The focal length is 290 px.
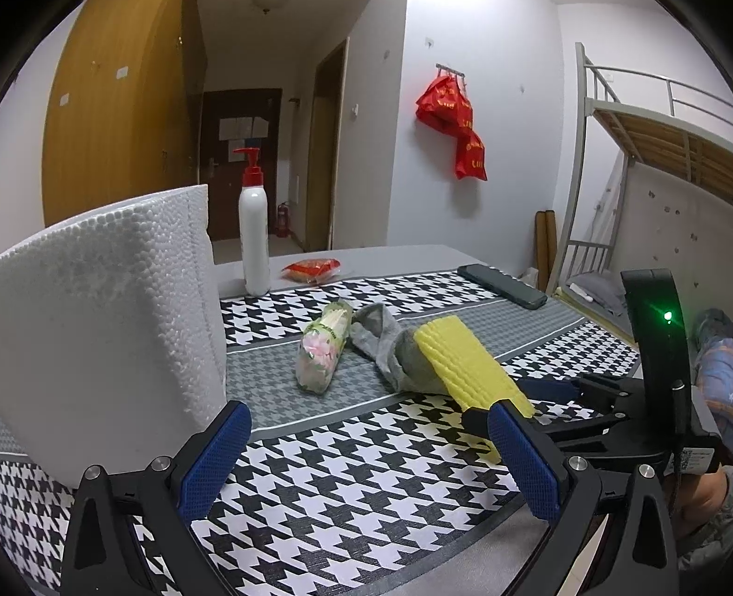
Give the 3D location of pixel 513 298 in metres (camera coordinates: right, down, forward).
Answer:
(0.236, -0.002, 0.417)

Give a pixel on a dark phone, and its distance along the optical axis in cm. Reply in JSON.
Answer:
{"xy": [502, 285], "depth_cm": 44.5}

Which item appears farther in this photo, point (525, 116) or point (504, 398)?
point (525, 116)

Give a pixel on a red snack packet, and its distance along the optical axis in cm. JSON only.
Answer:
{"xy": [313, 270], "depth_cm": 41.9}

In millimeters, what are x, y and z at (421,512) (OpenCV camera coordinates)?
(33, 127, 134)

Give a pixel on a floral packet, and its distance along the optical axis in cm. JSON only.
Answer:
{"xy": [322, 353], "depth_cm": 22.3}

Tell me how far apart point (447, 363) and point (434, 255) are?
0.46 meters

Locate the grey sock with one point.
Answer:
(390, 348)

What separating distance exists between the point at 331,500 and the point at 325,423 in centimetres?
6.4

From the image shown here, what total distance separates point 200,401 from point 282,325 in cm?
20.4

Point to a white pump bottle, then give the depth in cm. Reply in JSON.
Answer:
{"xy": [254, 236], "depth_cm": 34.1}

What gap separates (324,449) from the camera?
175mm

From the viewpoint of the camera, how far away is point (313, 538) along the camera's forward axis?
0.11m

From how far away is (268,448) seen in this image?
0.557 feet

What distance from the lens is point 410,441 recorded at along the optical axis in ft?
0.61

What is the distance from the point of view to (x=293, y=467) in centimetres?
15.9

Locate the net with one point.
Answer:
(464, 362)

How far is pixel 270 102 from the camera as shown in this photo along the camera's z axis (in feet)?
9.70

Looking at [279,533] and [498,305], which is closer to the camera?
[279,533]

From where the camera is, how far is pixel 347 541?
115 mm

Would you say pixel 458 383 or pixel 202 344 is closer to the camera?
pixel 202 344

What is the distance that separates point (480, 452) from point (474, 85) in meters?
1.85

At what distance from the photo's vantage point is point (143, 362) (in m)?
0.09
